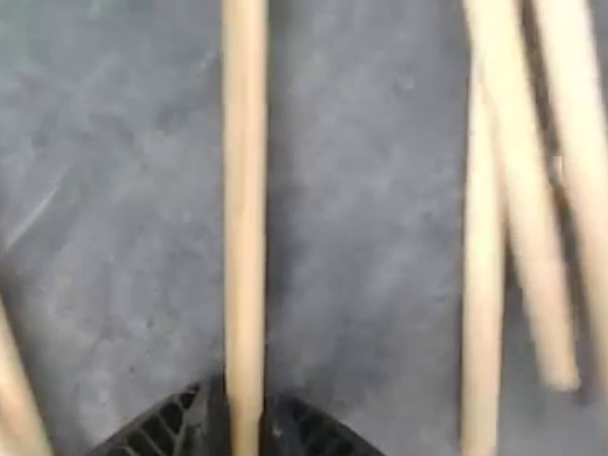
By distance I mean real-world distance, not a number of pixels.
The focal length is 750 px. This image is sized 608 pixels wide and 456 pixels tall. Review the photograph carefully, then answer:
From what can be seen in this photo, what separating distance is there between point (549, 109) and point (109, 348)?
0.08m

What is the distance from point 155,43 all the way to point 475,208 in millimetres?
52

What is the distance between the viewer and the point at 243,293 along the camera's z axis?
0.368 ft

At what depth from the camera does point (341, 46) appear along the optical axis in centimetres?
10.5

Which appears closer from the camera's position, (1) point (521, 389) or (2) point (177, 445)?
(2) point (177, 445)

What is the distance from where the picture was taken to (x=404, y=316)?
0.12 meters

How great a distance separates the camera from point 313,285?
11.7cm

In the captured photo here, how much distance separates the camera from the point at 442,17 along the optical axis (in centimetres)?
10.5

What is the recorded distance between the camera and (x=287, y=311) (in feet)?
0.39

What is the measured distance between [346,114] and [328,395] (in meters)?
0.05

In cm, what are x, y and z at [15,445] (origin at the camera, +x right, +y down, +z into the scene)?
(-4.8, 3.6, 12.1)

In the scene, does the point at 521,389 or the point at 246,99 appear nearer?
the point at 246,99

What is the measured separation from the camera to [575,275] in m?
0.12

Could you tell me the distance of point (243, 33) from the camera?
0.10 metres

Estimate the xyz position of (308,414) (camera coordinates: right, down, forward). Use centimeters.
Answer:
(0.1, 2.9, 11.4)

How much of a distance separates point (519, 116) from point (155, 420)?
0.222 feet

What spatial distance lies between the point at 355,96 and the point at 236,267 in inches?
1.19

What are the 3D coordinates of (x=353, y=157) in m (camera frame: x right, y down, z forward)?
(0.007, -0.010, 0.110)

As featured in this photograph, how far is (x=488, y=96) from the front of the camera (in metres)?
0.11
